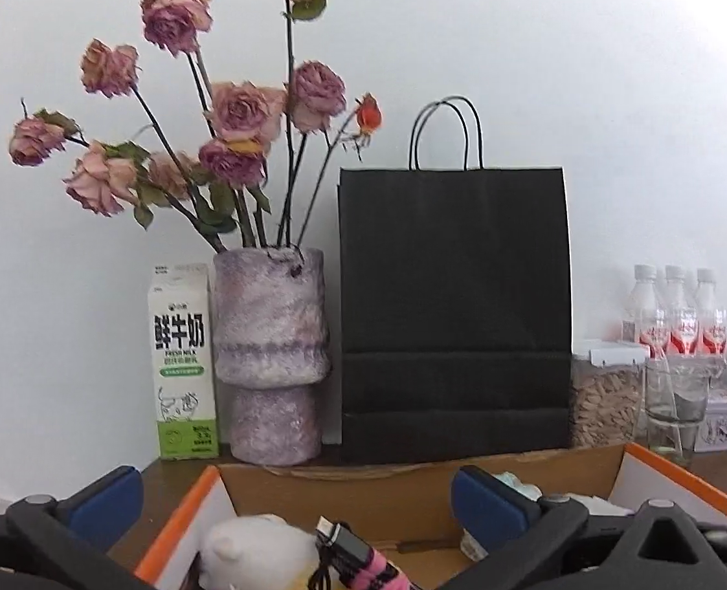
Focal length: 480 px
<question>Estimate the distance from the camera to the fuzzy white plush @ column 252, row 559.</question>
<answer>Somewhere near 21.5 cm.</answer>
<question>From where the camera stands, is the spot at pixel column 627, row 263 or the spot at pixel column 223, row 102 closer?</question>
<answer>The spot at pixel column 223, row 102 is nearer.</answer>
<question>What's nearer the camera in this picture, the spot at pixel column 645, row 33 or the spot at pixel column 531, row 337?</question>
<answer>The spot at pixel column 531, row 337, by the look of it.</answer>
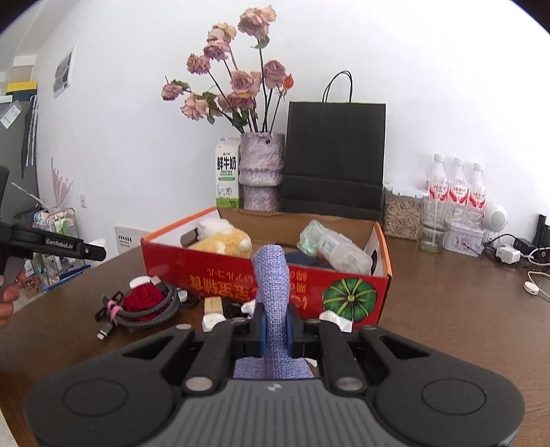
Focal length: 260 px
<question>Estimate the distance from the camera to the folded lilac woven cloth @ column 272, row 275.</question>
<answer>Somewhere near 13.2 cm.</answer>
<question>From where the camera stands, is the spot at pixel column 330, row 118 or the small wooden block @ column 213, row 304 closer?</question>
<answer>The small wooden block @ column 213, row 304 is nearer.</answer>
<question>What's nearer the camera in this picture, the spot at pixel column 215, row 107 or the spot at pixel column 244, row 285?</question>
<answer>The spot at pixel column 244, row 285, by the look of it.</answer>
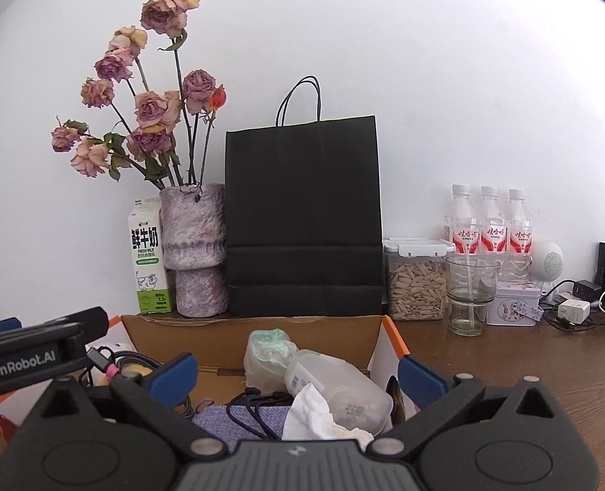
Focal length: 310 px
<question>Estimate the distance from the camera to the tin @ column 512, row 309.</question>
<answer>Somewhere near 41.2 cm.</answer>
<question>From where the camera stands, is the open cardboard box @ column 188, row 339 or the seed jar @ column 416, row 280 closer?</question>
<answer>The open cardboard box is nearer.</answer>
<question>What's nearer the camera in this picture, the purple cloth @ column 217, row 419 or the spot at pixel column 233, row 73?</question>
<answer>The purple cloth @ column 217, row 419, by the look of it.</answer>
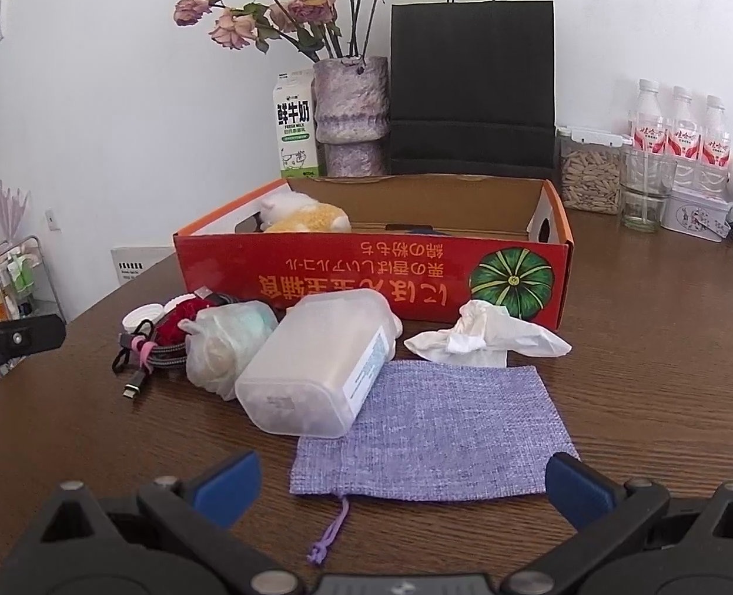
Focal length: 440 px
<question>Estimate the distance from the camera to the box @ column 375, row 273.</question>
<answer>Somewhere near 32.5 cm.</answer>
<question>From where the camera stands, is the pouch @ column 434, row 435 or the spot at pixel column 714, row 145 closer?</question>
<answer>The pouch @ column 434, row 435 is nearer.</answer>
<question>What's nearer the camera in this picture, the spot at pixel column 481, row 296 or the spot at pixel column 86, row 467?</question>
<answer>The spot at pixel column 86, row 467, by the look of it.</answer>
